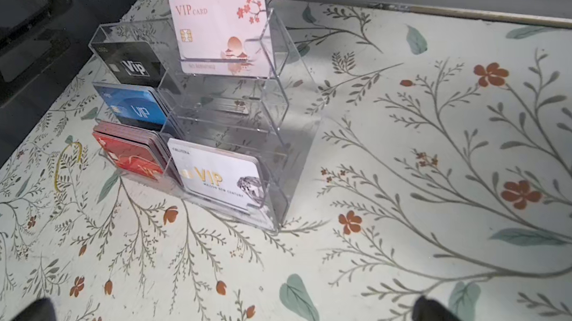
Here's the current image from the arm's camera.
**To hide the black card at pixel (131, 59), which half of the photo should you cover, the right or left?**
left

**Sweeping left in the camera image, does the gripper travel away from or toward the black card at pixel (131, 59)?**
toward

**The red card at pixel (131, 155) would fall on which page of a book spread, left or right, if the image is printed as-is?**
left

